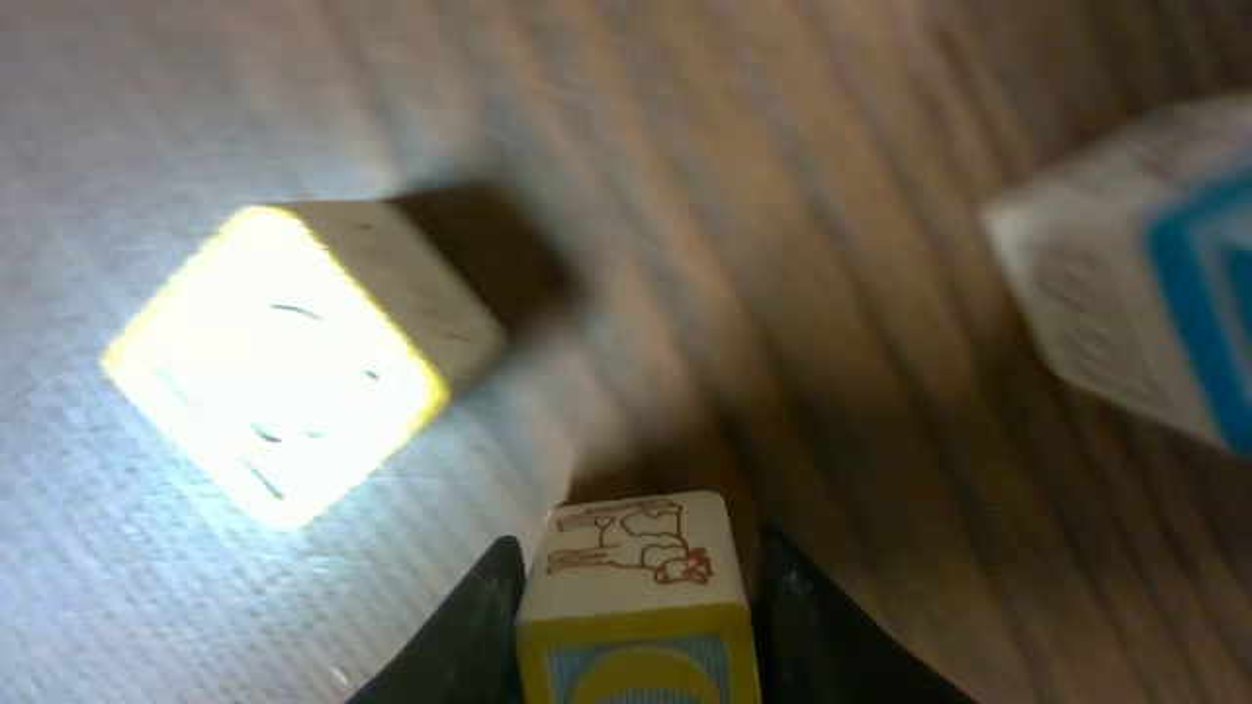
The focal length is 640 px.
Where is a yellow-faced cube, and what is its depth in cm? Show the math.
Location: (632, 615)
Edge pixels: (518, 618), (744, 595)
Span in the image = √((744 − 518)² + (618 − 595)²) = 227 px
Physical span ≈ 2.6 cm
Distance from the camera = focal length × physical span / span in the image = 640 × 2.6 / 227 = 7.3 cm
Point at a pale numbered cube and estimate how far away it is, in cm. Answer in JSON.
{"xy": [1123, 227], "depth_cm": 6.7}
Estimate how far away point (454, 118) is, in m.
0.10
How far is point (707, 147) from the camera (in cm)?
9.4
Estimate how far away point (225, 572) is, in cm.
11.4
